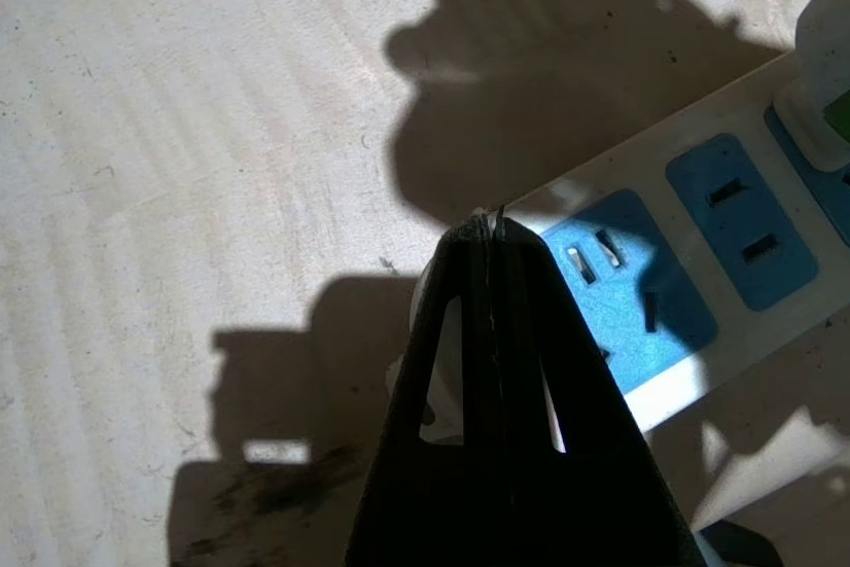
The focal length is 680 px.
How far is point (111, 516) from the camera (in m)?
0.147
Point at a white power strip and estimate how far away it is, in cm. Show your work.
Location: (629, 167)
Edge pixels: (655, 126), (789, 340)
Size in pixels = sqrt((789 - 655)^2 + (340 - 126)^2) = 252 px
Physical size ≈ 5.3 cm
Distance from the camera = focal length * physical size / size in pixels = 680 * 5.3 / 252 = 14.3 cm
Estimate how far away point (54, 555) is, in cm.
14.5
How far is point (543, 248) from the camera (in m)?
0.112
